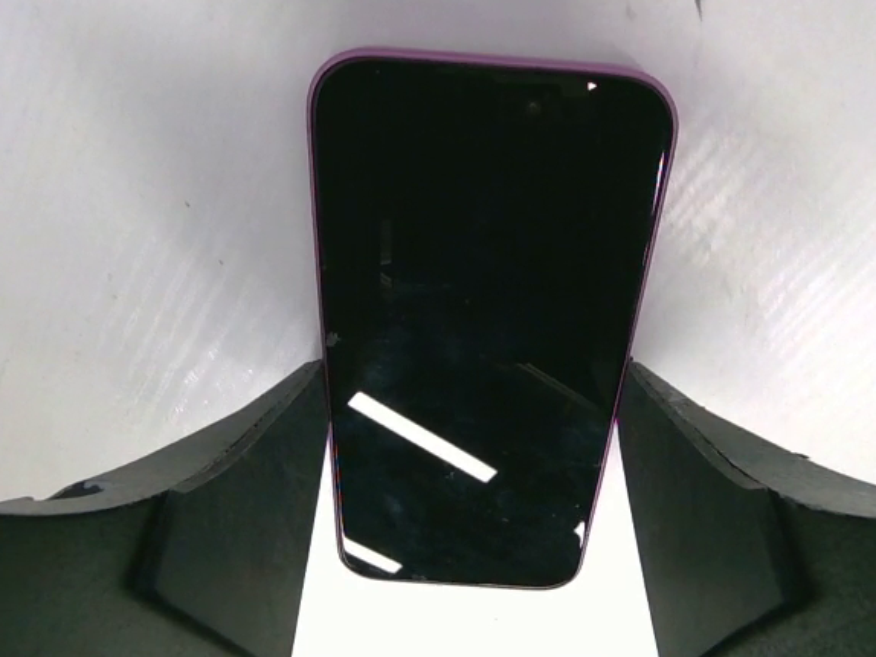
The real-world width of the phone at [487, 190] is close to 7.0 centimeters.
